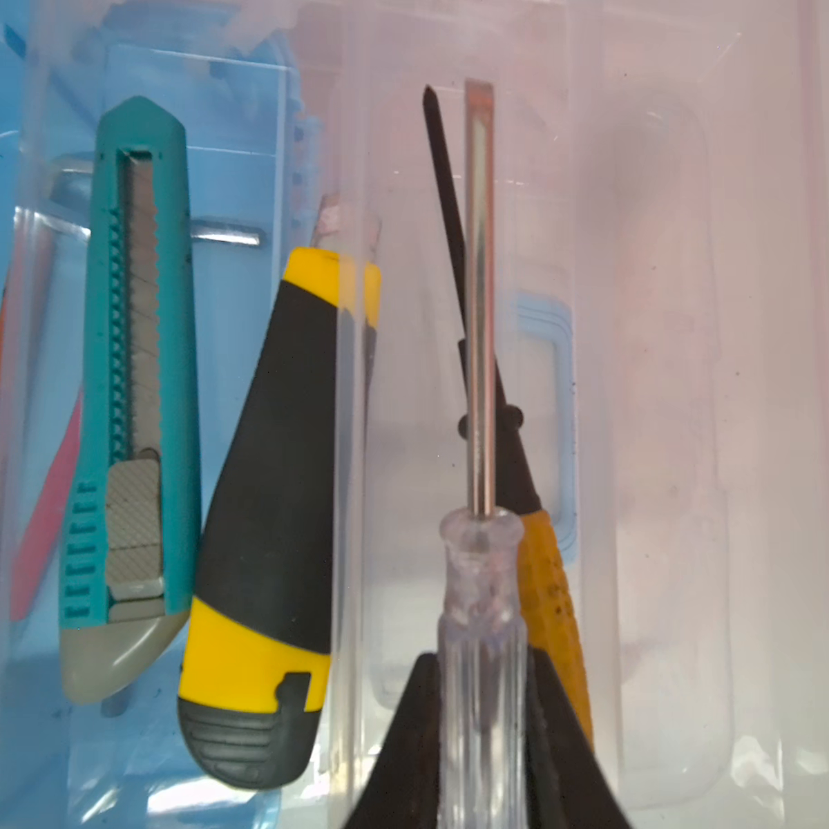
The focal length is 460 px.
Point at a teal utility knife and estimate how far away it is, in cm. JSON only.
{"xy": [137, 374], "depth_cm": 13.2}
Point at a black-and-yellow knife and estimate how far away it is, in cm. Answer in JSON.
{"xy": [270, 503], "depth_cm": 13.0}
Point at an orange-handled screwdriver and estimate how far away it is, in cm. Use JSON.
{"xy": [550, 596], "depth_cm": 10.6}
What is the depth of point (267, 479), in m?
0.131
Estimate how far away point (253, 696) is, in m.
0.124
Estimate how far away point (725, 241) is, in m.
0.268
